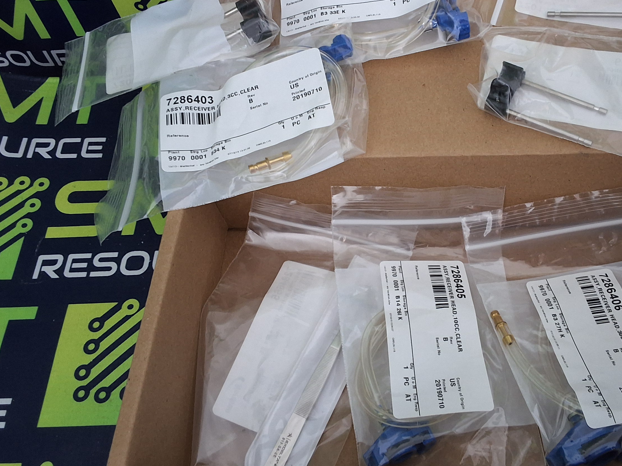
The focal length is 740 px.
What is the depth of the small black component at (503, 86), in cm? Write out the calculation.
Opposite edges: (515, 64), (493, 111)
Actual span ≈ 2.7 cm
Span in the image = √((515 − 493)² + (111 − 64)²) = 52 px
Distance = focal length × actual span / span in the image = 740 × 2.7 / 52 = 38.4 cm
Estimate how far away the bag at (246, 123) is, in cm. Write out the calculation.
Opposite edges: (111, 168), (366, 89)
Actual span ≈ 14.9 cm
Span in the image = √((366 − 111)² + (168 − 89)²) = 267 px
Distance = focal length × actual span / span in the image = 740 × 14.9 / 267 = 41.3 cm
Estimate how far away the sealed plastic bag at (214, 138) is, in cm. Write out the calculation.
Opposite edges: (111, 167), (366, 88)
Actual span ≈ 14.8 cm
Span in the image = √((366 − 111)² + (167 − 88)²) = 267 px
Distance = focal length × actual span / span in the image = 740 × 14.8 / 267 = 41.0 cm
